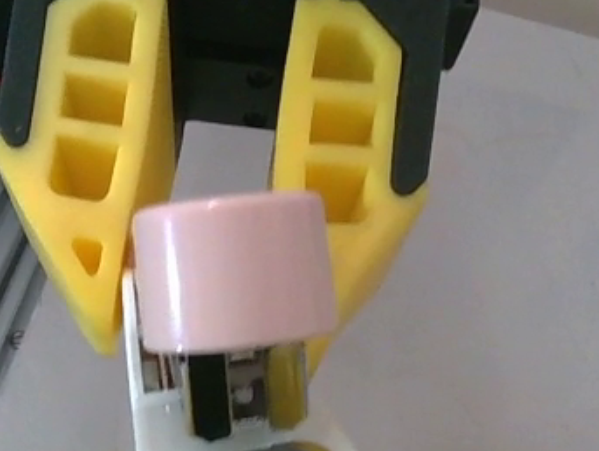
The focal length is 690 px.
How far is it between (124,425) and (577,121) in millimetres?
436

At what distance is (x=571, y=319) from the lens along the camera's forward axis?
416 mm

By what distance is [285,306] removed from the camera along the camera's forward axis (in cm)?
7.3

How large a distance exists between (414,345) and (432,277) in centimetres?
5.3

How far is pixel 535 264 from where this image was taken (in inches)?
17.33

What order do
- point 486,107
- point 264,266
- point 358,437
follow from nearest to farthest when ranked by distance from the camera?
1. point 264,266
2. point 358,437
3. point 486,107

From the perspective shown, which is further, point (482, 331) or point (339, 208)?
point (482, 331)

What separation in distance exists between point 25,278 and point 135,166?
0.803 feet

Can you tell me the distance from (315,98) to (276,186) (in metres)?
0.02

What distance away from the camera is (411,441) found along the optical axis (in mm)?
330

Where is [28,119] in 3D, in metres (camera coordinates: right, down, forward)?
(-0.045, -0.018, 0.111)

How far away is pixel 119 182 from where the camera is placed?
0.11 meters

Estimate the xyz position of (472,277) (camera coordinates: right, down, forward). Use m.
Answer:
(0.102, 0.031, 0.418)

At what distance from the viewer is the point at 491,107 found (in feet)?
1.80

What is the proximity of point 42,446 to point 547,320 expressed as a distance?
287 millimetres

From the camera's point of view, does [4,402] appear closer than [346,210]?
No

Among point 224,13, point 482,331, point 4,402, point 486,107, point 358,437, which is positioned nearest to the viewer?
point 224,13

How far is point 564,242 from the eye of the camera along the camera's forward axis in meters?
0.46

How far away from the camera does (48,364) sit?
0.991 feet

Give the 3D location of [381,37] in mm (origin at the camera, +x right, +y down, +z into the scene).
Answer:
(14, -31, 120)

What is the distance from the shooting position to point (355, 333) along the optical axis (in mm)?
365

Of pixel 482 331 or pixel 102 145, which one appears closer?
pixel 102 145

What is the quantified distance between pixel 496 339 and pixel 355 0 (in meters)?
0.30
